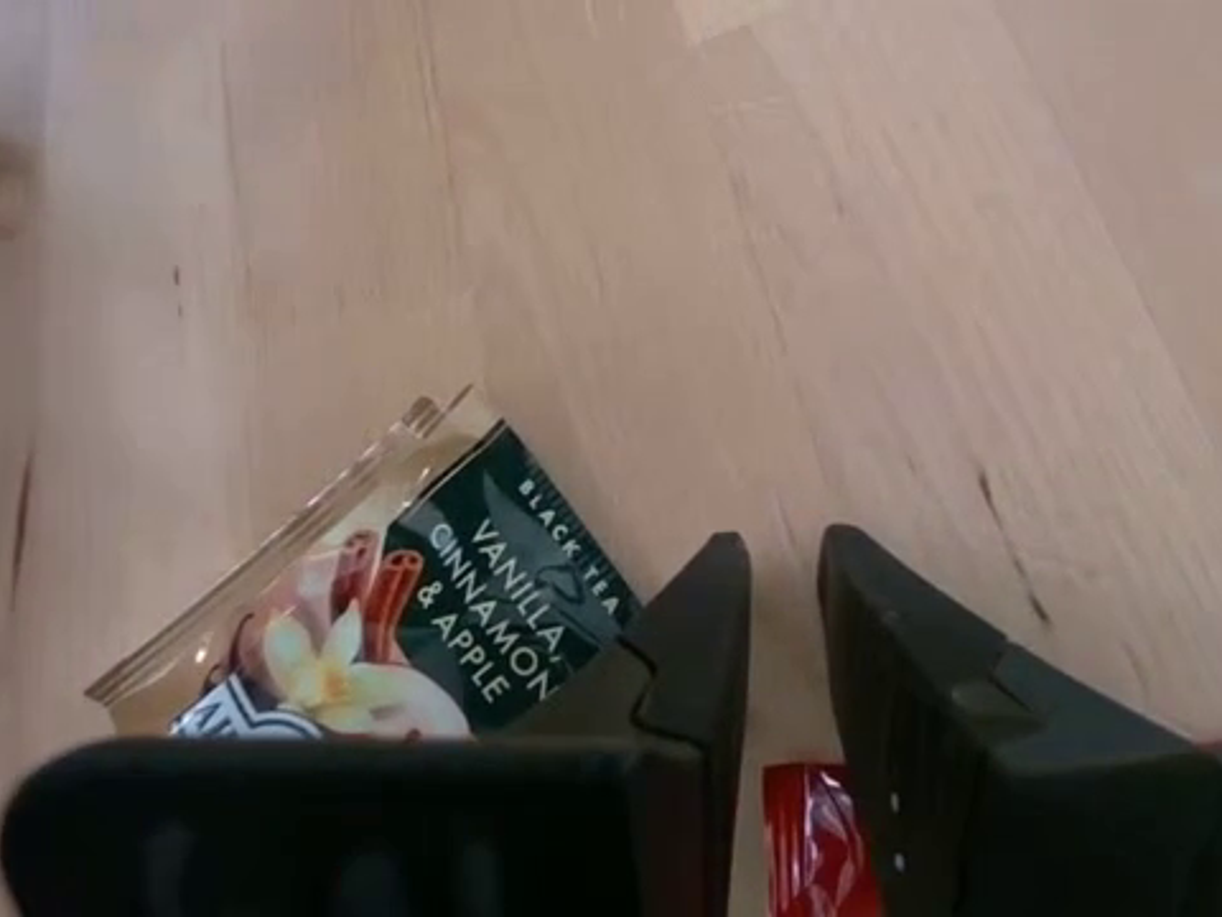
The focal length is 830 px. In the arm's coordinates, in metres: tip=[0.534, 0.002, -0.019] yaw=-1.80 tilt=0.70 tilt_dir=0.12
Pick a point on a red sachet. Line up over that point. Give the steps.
Red sachet: at (815, 841)
Going straight down, the gripper lands at: (785, 597)
Gap right in the image ≈ 0.004 m
Gap up in the image ≈ -0.028 m
Image right, in the arm's axes = (cos(yaw), sin(yaw)) = (cos(-1.80), sin(-1.80)) = (-0.227, -0.974)
Image up, in the arm's axes = (-sin(yaw), cos(yaw)) = (0.974, -0.227)
Move = gap right × image right + gap up × image up = 0.004 × (-0.227, -0.974) + (-0.028) × (0.974, -0.227) = (-0.028, 0.002) m
Goal = tip + move = (0.534, 0.002) + (-0.028, 0.002) = (0.506, 0.004) m
Distance to move = √((-0.028)² + 0.002²) = 0.028 m
Lined up before moving (within 0.02 m)? 0.028 ≥ 0.02, so no
